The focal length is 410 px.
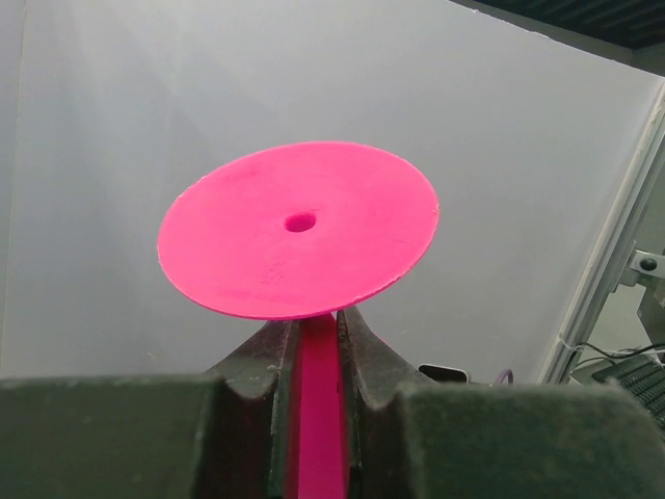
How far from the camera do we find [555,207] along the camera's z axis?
2.338 feet

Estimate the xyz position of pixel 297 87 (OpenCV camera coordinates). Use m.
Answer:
(-0.042, -0.256, 0.633)

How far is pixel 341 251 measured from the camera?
0.108 m

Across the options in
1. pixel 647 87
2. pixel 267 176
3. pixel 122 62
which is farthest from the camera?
pixel 647 87

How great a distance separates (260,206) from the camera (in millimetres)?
121

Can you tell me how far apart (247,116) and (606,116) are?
59.4 centimetres

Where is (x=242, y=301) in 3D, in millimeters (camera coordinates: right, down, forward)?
(-19, 12, 97)

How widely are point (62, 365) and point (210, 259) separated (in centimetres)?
83.6

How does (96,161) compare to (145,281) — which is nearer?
(96,161)

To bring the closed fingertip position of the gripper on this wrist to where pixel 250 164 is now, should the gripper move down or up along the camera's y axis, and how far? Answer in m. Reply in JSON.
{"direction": "up", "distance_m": 0.048}

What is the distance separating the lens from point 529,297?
761mm

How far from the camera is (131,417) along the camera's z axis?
0.032m

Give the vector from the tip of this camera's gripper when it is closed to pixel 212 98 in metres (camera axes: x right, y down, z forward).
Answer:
(-0.174, -0.259, 0.484)

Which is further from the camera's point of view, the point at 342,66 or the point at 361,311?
the point at 361,311

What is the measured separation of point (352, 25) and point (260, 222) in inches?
23.72

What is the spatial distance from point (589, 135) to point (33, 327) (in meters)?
1.044

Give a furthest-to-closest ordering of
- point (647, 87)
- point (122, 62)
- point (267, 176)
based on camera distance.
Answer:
1. point (647, 87)
2. point (122, 62)
3. point (267, 176)

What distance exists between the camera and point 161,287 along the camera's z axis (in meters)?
0.726

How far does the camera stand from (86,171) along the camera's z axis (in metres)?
0.661

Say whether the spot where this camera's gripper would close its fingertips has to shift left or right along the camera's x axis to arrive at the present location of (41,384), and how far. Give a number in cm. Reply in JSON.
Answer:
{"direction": "left", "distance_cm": 2.2}

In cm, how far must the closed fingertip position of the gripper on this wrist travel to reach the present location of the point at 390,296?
60.8

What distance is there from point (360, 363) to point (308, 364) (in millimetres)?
37

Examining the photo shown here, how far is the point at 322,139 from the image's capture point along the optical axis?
2.157ft

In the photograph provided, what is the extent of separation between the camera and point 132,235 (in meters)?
0.696

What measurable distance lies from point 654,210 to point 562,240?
154 mm

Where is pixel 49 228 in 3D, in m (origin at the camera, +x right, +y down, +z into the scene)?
(-0.472, -0.041, 0.691)

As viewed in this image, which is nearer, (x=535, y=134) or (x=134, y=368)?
(x=535, y=134)
